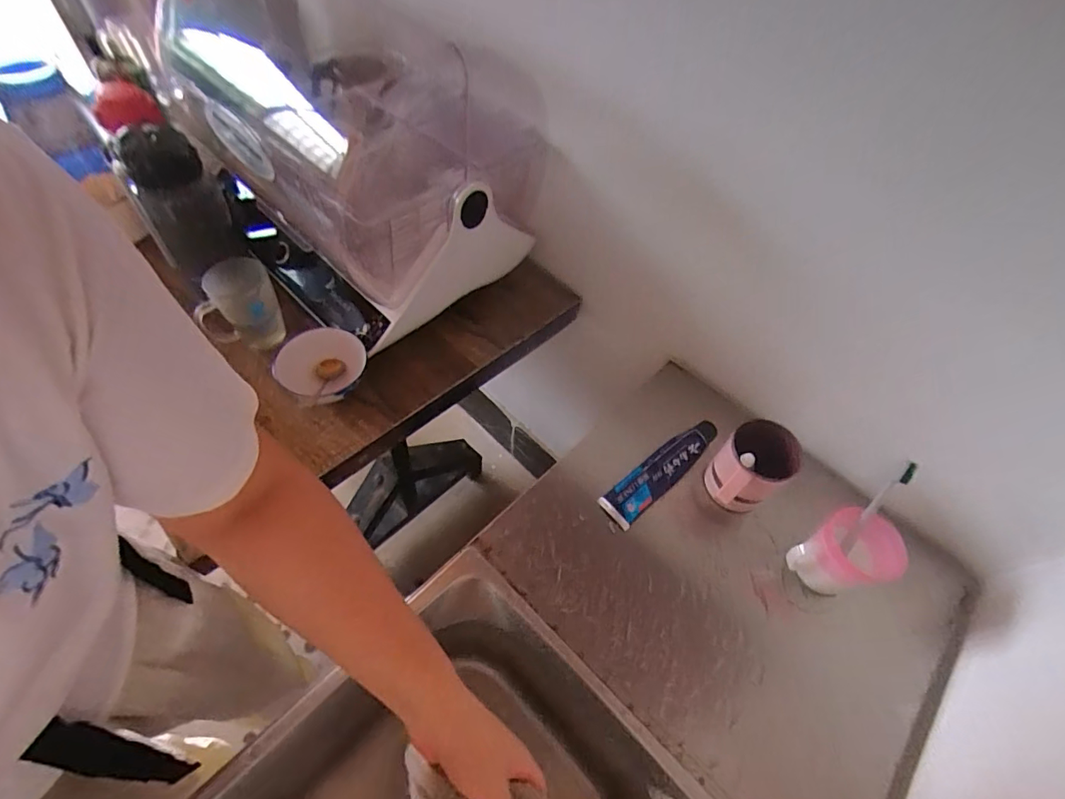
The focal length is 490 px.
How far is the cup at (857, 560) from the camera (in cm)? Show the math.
Edges: (784, 556), (909, 556)
True span ~ 14.3 cm
Span in the image = 909 - 784 = 125 px
Depth = focal length * true span / span in the image = 490 * 14.3 / 125 = 56.1 cm
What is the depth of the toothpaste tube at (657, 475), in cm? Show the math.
Edges: (609, 518), (712, 422)
True span ~ 18.7 cm
Span in the image = sqrt((712 - 609)**2 + (518 - 422)**2) = 141 px
Depth = focal length * true span / span in the image = 490 * 18.7 / 141 = 65.0 cm
